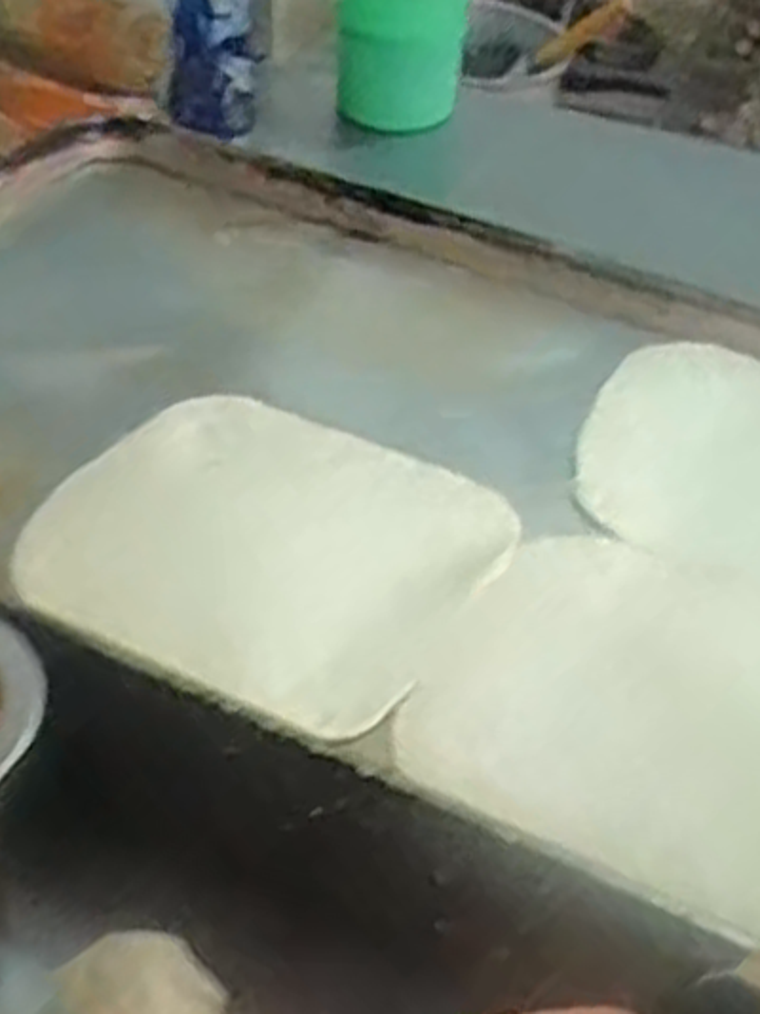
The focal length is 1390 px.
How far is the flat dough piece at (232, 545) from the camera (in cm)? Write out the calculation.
Edges: (52, 491), (425, 664)
Actual span ≈ 18.8 cm
Span in the image = √((425 - 52)² + (664 - 491)²) = 411 px
Distance = focal length × actual span / span in the image = 1390 × 18.8 / 411 = 63.6 cm
